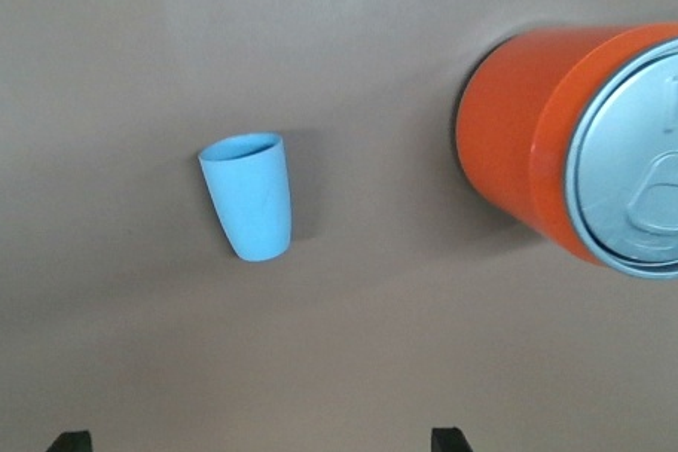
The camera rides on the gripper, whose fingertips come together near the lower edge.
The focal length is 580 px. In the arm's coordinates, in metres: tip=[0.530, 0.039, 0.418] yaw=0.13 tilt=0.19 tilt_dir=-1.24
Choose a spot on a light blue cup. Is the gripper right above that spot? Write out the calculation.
Light blue cup: pixel (246, 165)
Going straight down, the gripper lands at: (268, 173)
Offset right in the picture ≈ -0.019 m
Offset up in the picture ≈ 0.009 m
Picture right, in the arm's axes = (cos(yaw), sin(yaw)) = (cos(0.13), sin(0.13)) = (0.992, 0.130)
Picture up, in the arm's axes = (-sin(yaw), cos(yaw)) = (-0.130, 0.992)
Move = offset right * picture right + offset up * picture up = -0.019 * (0.992, 0.130) + 0.009 * (-0.130, 0.992) = (-0.020, 0.006) m
Goal = tip + move = (0.530, 0.039) + (-0.020, 0.006) = (0.510, 0.045) m
Length of the move = sqrt((-0.020)^2 + 0.006^2) = 0.021 m
Lined up (within 0.02 m)? 0.021 >= 0.02, so no
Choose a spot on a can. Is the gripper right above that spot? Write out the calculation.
Can: pixel (622, 140)
Going straight down, the gripper lands at: (268, 173)
Offset right in the picture ≈ 0.236 m
Offset up in the picture ≈ 0.047 m
Picture right, in the arm's axes = (cos(yaw), sin(yaw)) = (cos(0.13), sin(0.13)) = (0.992, 0.130)
Picture up, in the arm's axes = (-sin(yaw), cos(yaw)) = (-0.130, 0.992)
Move = offset right * picture right + offset up * picture up = 0.236 * (0.992, 0.130) + 0.047 * (-0.130, 0.992) = (0.228, 0.077) m
Goal = tip + move = (0.530, 0.039) + (0.228, 0.077) = (0.758, 0.116) m
Length of the move = sqrt(0.228^2 + 0.077^2) = 0.241 m
Lined up (within 0.02 m)? 0.241 >= 0.02, so no
